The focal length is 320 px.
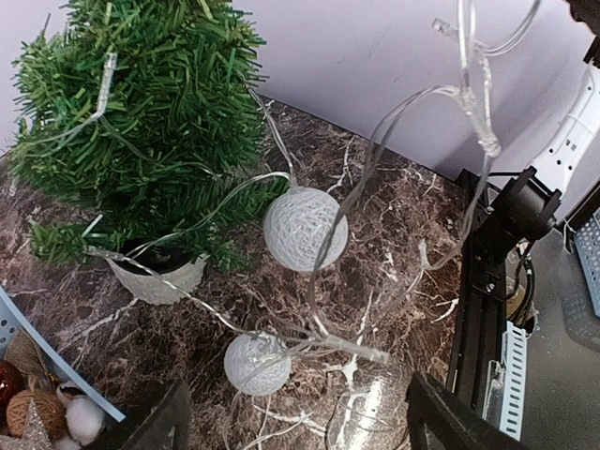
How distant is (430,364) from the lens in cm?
30.9

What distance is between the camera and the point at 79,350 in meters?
0.242

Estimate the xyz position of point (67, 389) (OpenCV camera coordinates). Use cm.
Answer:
(-17.1, 12.4, 18.1)

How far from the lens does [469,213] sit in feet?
1.621

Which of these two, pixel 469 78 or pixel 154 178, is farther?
pixel 469 78

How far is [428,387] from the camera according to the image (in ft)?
0.258

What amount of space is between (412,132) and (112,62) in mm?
607

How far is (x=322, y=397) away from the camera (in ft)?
0.882

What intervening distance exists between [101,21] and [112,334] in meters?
0.265

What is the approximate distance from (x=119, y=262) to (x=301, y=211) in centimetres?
17.0

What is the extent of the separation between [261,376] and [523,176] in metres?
0.389

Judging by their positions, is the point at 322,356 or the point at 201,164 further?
the point at 322,356

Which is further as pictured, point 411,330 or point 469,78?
point 469,78

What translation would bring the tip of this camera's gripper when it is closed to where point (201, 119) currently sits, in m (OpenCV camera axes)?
(-0.049, -0.108, 0.061)

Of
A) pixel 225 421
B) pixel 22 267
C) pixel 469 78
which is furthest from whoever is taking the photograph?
pixel 469 78

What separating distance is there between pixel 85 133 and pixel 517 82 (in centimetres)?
63.4

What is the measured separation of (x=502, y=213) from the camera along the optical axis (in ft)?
1.229

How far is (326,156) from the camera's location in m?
0.513

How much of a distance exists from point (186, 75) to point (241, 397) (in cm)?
25.3

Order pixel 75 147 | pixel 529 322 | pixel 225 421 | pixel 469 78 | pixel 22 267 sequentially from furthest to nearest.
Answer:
pixel 469 78, pixel 529 322, pixel 22 267, pixel 225 421, pixel 75 147

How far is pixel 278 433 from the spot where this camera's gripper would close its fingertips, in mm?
193

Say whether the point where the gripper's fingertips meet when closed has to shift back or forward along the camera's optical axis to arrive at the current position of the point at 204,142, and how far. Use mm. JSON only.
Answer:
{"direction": "forward", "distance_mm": 72}

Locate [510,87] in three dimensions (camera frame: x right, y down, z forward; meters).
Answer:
(0.399, -0.253, 0.455)

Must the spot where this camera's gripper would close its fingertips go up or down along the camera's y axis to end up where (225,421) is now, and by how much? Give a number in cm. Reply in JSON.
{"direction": "down", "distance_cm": 11.3}

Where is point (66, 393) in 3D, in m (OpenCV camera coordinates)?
(-0.169, 0.125, 0.177)

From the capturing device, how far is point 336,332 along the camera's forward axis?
1.038ft

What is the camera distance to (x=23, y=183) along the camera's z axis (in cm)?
34.4
